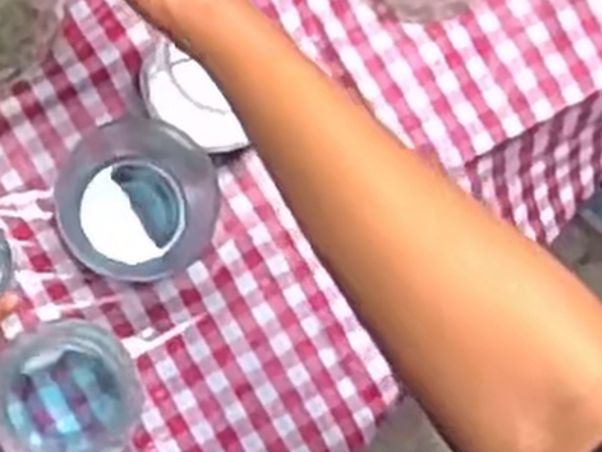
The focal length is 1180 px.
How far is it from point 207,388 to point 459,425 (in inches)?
13.87

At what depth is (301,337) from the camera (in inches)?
30.97

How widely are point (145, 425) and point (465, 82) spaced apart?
309 mm

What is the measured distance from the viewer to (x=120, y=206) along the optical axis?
0.94m

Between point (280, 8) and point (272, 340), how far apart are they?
0.22 metres

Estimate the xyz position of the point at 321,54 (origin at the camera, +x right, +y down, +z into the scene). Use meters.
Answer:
(0.014, -0.116, 0.797)

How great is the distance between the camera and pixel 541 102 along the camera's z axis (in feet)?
2.65

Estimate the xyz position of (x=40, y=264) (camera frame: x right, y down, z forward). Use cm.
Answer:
(-16.9, 2.5, 75.8)

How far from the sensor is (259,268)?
78.1 cm

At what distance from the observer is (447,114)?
79.1cm

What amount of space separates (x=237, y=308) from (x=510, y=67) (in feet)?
0.80

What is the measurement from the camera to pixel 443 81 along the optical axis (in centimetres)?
79.5

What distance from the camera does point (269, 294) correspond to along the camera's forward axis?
2.569 feet

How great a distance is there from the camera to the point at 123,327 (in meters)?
0.77

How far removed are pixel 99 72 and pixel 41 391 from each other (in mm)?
210

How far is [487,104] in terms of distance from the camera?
0.80m

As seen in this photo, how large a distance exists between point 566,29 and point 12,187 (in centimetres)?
38.7

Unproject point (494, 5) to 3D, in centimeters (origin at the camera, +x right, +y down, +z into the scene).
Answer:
(13.1, -15.0, 81.2)
